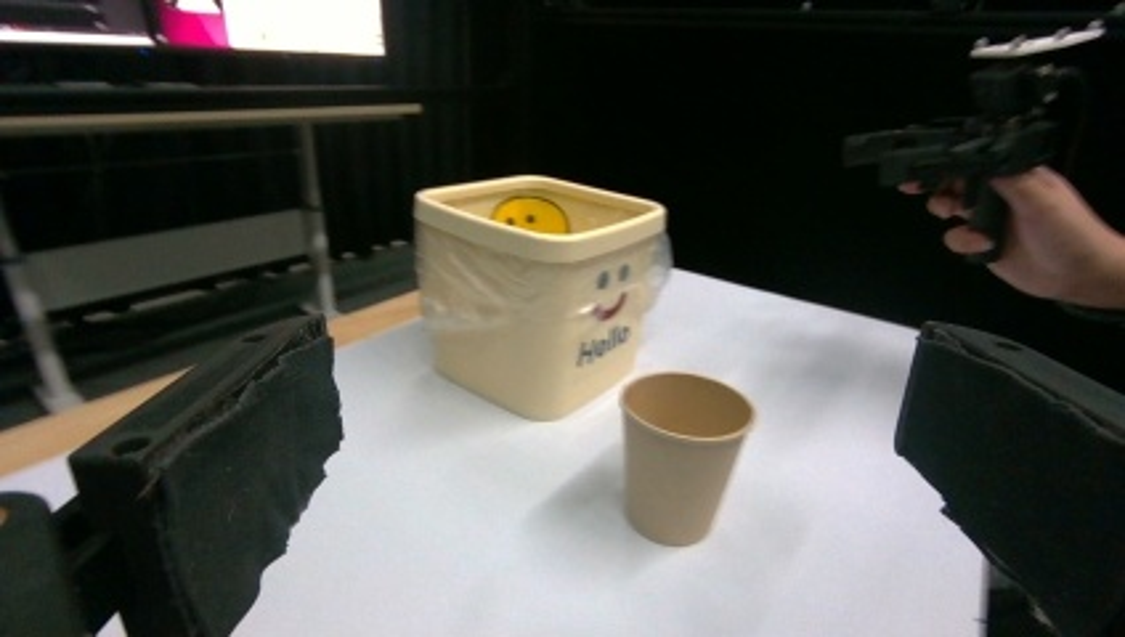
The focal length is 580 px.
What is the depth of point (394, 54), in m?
2.48
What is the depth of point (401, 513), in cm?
34.6
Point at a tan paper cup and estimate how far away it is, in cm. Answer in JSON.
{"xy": [683, 452], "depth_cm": 29.8}
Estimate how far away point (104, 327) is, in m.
1.92
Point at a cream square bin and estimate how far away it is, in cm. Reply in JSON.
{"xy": [537, 293], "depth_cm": 39.6}
